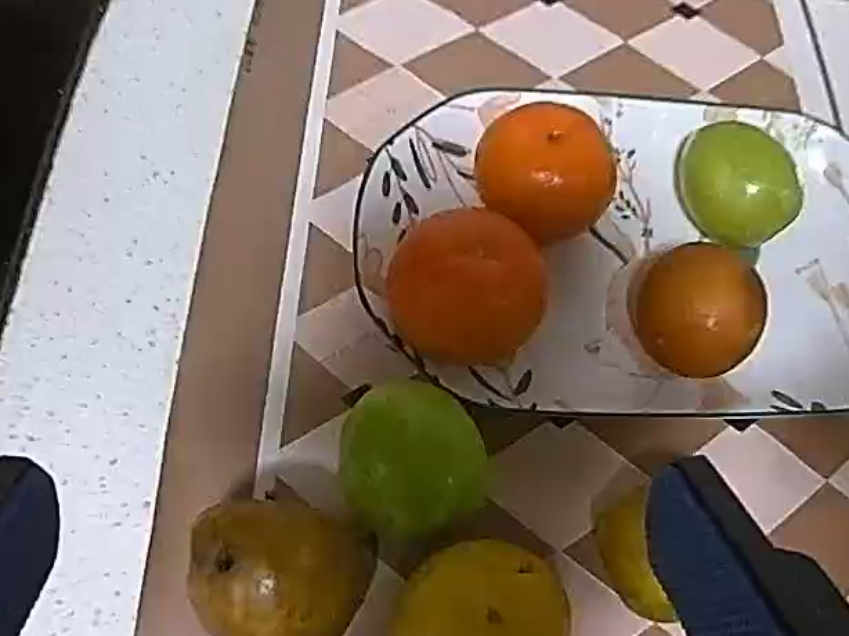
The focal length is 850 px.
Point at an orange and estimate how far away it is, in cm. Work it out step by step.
Pixel: (546, 172)
Opposite edges: (487, 127), (607, 208)
Size in the image = √((607 - 487)² + (208 - 127)²) = 145 px
Physical size ≈ 6.2 cm
Distance from the camera = focal length · physical size / size in the image = 850 · 6.2 / 145 = 36.3 cm
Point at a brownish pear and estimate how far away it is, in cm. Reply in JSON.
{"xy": [282, 578], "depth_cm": 26.2}
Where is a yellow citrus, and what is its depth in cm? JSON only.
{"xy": [479, 620], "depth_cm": 25.3}
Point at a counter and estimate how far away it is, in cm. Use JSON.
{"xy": [94, 259], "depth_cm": 39.2}
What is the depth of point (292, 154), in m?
0.413
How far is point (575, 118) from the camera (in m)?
0.352
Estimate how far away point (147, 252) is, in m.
0.392
